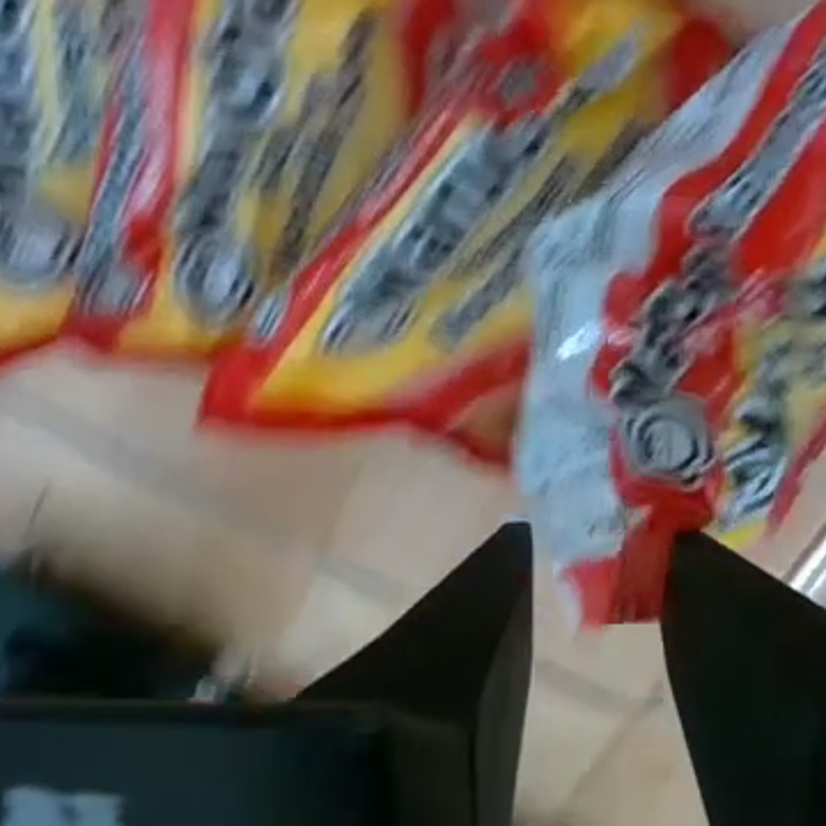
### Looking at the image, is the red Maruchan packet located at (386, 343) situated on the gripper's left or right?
Going by the photo, left.

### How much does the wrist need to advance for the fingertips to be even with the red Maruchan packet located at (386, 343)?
The red Maruchan packet located at (386, 343): 71 millimetres.

